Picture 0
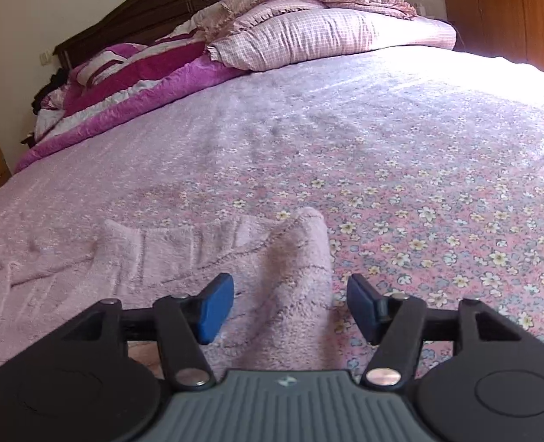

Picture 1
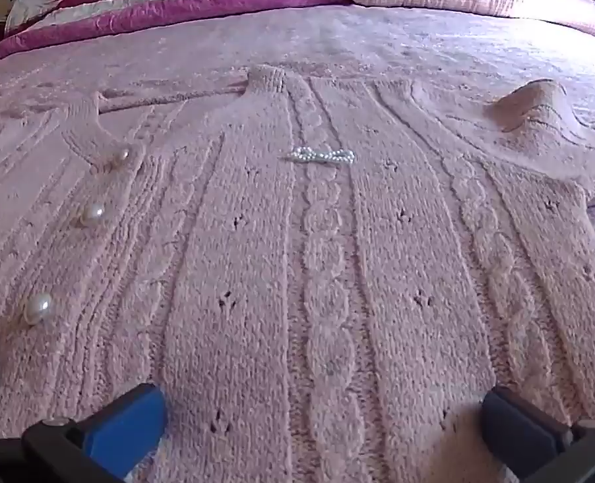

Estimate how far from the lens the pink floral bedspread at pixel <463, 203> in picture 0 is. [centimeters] Close to 19.8 cm.
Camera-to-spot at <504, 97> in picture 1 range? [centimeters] Estimated at 38.3 cm.
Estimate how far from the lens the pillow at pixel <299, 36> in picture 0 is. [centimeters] Somewhere near 92.0 cm.
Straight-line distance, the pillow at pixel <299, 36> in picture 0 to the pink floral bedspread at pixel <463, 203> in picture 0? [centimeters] They're about 92.8 cm apart.
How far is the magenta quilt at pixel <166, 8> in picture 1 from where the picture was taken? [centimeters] The magenta quilt at pixel <166, 8> in picture 1 sits about 112.7 cm away.
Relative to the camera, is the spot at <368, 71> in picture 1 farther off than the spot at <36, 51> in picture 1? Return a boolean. false
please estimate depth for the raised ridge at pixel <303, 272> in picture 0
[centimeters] About 15.9 cm from the camera.
